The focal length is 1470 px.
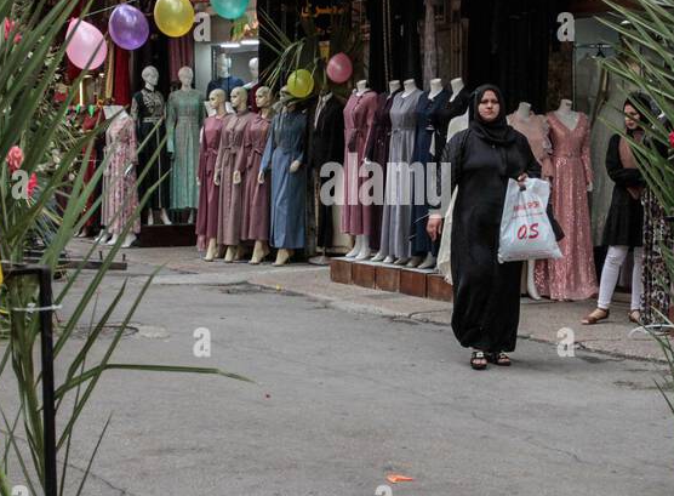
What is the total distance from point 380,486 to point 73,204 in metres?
3.44

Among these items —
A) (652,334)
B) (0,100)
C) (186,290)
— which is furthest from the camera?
(186,290)

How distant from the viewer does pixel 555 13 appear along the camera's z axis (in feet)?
44.1

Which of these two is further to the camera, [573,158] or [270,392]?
[573,158]

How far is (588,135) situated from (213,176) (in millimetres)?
6937

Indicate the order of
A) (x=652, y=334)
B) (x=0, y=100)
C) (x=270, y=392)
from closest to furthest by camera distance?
(x=0, y=100) < (x=652, y=334) < (x=270, y=392)

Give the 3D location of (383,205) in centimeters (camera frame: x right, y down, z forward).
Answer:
(49, -44, 1529)

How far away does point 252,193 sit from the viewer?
17994 millimetres

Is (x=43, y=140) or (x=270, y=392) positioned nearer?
(x=43, y=140)

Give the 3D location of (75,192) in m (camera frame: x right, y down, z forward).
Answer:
(-0.61, -0.13, 3.44)

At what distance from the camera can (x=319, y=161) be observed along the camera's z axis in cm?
1693

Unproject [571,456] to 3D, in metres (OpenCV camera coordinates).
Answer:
(1.15, 1.02, 7.20)

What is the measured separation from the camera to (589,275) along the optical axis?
43.0ft

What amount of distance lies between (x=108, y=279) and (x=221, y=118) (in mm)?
3463

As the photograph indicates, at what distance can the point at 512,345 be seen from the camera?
9.98m

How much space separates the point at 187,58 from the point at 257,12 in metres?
3.16

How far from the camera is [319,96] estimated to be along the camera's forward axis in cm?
1734

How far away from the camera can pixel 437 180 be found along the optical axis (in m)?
14.4

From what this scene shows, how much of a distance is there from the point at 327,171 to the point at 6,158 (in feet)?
44.6

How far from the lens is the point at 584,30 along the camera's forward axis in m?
13.4

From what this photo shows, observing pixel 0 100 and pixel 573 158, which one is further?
pixel 573 158

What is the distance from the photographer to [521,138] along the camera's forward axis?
1035 centimetres

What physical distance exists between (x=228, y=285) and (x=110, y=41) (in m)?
6.00
